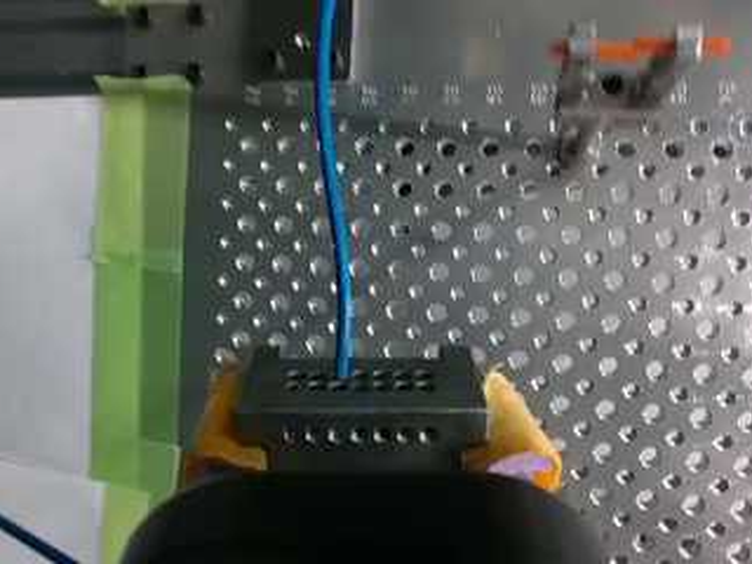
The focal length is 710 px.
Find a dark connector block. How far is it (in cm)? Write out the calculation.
Pixel: (318, 407)
Edges: (236, 407), (485, 407)
Size in the image = 485 - 236 = 249 px
True size ~ 4.1 cm
Distance from the camera = focal length * true size / size in the image = 710 * 4.1 / 249 = 11.7 cm
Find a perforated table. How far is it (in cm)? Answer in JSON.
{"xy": [506, 292], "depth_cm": 33.8}
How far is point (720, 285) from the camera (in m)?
0.317
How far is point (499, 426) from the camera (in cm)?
12.0
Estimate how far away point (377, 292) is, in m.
0.351
